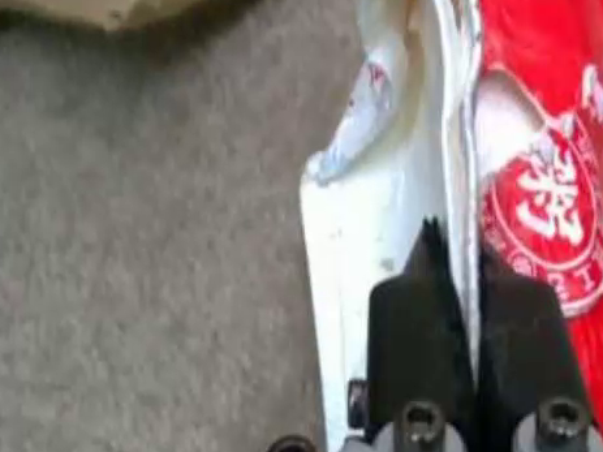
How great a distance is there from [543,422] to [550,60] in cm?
8.4

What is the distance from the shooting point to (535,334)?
103mm

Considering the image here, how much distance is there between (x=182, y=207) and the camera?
0.695 ft

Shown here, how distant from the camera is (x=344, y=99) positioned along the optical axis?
0.222 m

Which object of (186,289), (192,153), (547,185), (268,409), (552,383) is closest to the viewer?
(552,383)

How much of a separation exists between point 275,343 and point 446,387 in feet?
0.291

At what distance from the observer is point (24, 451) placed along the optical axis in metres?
0.180

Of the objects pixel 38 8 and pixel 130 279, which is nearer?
pixel 130 279

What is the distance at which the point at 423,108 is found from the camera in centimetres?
14.9

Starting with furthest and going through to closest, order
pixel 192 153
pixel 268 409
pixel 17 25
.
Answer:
pixel 17 25 → pixel 192 153 → pixel 268 409

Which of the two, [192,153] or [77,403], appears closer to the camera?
[77,403]

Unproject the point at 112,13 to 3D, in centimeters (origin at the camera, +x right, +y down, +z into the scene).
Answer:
(-6.0, -5.1, 21.9)

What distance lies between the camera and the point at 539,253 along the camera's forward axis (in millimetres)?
133

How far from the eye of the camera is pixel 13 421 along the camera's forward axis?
0.607 feet

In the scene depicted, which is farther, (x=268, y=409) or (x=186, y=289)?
(x=186, y=289)

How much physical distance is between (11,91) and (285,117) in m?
0.107

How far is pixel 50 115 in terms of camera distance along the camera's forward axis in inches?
9.60

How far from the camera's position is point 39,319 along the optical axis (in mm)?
201

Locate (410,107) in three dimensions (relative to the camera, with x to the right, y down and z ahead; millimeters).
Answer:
(28, -22, 156)

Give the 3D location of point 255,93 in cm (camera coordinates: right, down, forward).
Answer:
(-1.5, -3.5, 23.1)

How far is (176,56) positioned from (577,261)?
0.542 feet
